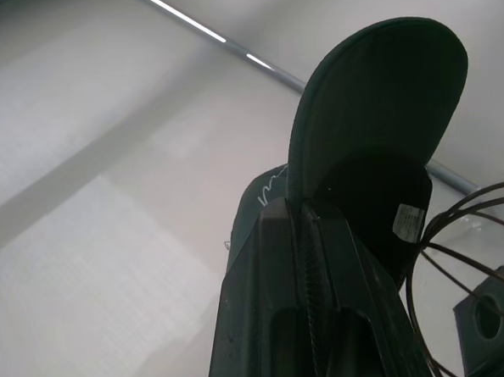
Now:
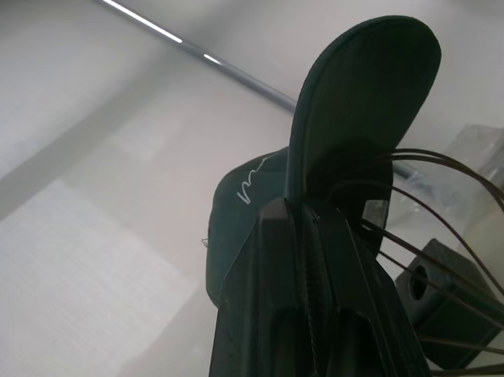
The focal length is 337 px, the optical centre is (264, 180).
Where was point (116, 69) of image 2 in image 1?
[161, 68]
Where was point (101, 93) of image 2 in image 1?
[145, 92]
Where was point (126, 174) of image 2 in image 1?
[167, 175]
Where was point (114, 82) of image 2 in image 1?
[158, 81]
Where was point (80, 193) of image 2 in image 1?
[121, 192]
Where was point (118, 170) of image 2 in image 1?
[159, 170]
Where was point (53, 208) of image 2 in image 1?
[94, 206]
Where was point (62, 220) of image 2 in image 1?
[103, 218]
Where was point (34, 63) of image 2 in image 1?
[83, 62]
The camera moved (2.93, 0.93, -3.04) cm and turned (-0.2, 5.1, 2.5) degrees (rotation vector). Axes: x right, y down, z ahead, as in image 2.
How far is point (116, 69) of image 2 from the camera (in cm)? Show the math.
Same point in image 1: (161, 68)
Lens distortion: small
With the camera's turn undone = (161, 68) rotated by (0.2, -5.1, -2.5) degrees = (122, 68)
Parallax in x = 122 - 116 = 6 px, too small to triangulate
Depth ≈ 90.4 cm
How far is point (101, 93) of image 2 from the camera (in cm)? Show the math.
Same point in image 1: (145, 92)
Lens distortion: small
With the camera's turn undone = (145, 92) rotated by (0.2, -5.1, -2.5) degrees = (106, 94)
Parallax in x = 106 - 101 = 5 px, too small to triangulate
Depth ≈ 87.1 cm
